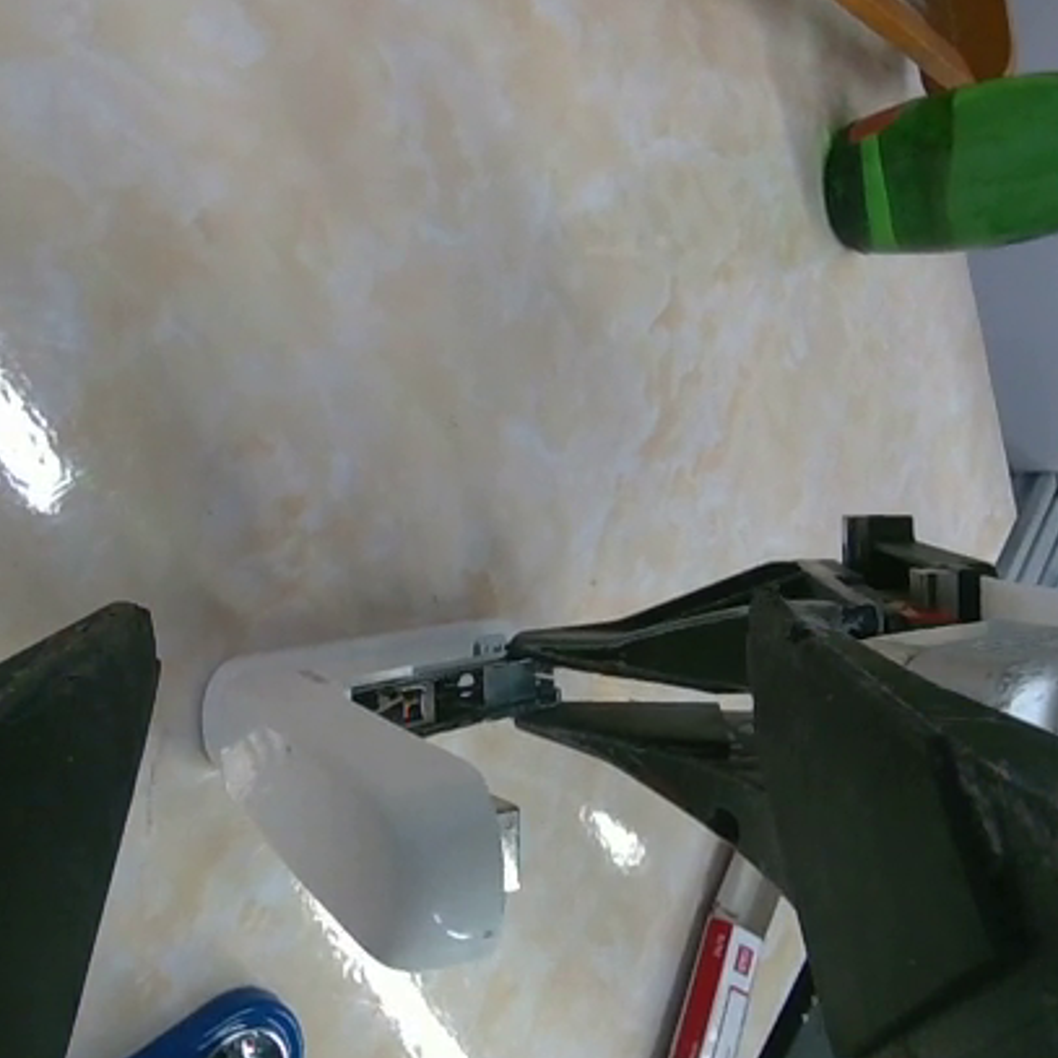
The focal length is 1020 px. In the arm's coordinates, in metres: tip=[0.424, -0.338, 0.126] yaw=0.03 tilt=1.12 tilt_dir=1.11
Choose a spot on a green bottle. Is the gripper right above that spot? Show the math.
Green bottle: at (1002, 162)
Going straight down, the gripper lands at: (121, 599)
Offset right in the image ≈ 0.332 m
Offset up in the image ≈ 0.164 m
Image right, in the arm's axes = (cos(yaw), sin(yaw)) = (cos(0.03), sin(0.03)) = (1.000, 0.030)
Image up, in the arm's axes = (-sin(yaw), cos(yaw)) = (-0.030, 1.000)
Move = offset right × image right + offset up × image up = 0.332 × (1.000, 0.030) + 0.164 × (-0.030, 1.000) = (0.327, 0.174) m
New position = tip + move = (0.424, -0.338) + (0.327, 0.174) = (0.751, -0.164) m
Distance to move = √(0.327² + 0.174²) = 0.370 m
Lined up (within 0.02 m)? 0.370 ≥ 0.02, so no
